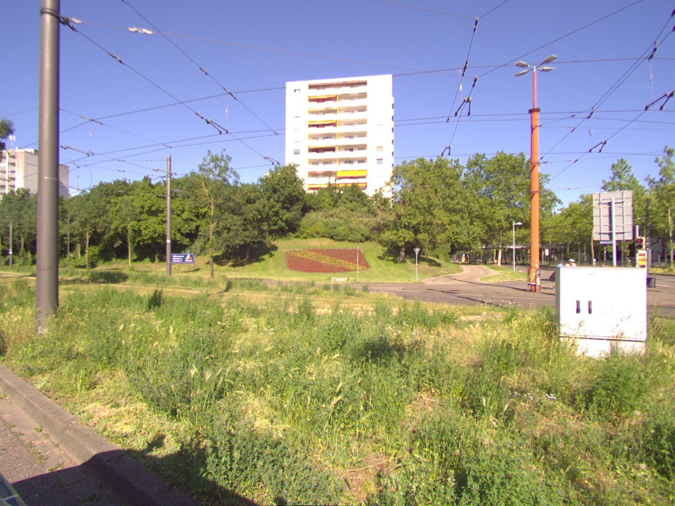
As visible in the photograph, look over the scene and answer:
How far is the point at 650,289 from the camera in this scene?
258 inches

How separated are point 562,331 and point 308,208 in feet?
171

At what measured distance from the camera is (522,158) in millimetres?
69829

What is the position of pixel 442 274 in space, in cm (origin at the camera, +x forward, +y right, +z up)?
(4751, 1157, -229)

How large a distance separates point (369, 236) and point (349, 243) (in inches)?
112

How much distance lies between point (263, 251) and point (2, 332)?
4441cm

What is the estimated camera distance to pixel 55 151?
6.83 m

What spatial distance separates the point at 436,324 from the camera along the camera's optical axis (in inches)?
331

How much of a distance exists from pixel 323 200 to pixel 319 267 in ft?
59.2

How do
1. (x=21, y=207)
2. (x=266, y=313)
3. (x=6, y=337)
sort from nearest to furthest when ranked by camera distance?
1. (x=6, y=337)
2. (x=266, y=313)
3. (x=21, y=207)

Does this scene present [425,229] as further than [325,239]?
No

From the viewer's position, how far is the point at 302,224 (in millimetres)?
53777

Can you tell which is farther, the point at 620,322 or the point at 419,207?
the point at 419,207

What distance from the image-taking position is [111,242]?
58373mm

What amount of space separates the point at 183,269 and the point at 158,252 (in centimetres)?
1395

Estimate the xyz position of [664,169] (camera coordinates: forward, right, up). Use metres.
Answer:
(47.09, 34.59, 8.67)

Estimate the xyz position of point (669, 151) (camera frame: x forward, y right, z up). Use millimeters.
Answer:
(46871, 34922, 10433)

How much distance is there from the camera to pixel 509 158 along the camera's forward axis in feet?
231

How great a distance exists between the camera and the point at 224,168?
24196mm

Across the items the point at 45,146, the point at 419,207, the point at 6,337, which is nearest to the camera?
the point at 6,337

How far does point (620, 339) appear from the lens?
6.60 meters

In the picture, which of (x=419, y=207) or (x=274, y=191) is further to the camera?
(x=274, y=191)

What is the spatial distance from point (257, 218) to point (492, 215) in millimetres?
43883
